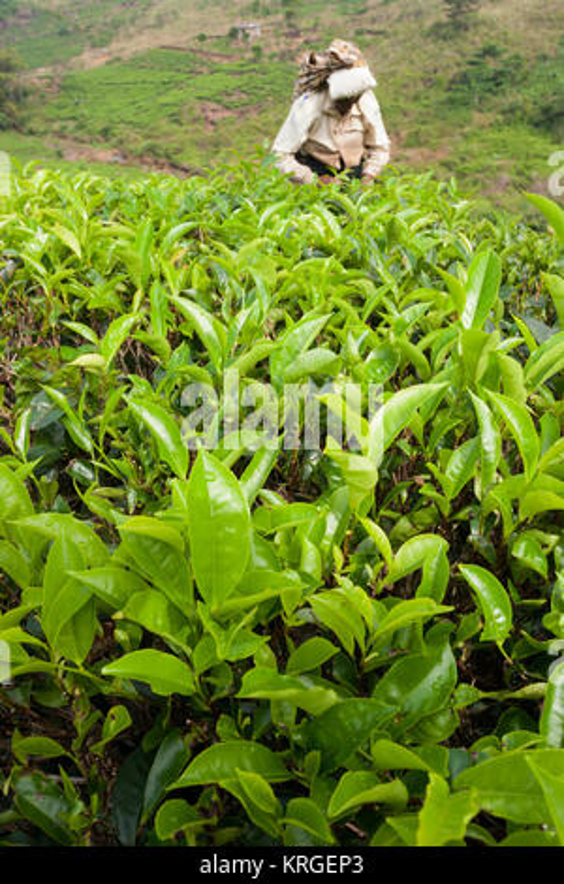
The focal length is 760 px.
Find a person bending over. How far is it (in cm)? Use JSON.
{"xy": [333, 119], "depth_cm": 358.2}
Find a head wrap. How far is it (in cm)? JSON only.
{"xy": [326, 66], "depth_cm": 353.9}
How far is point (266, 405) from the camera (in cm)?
130.4
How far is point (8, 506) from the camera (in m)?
1.199
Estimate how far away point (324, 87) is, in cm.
362.6
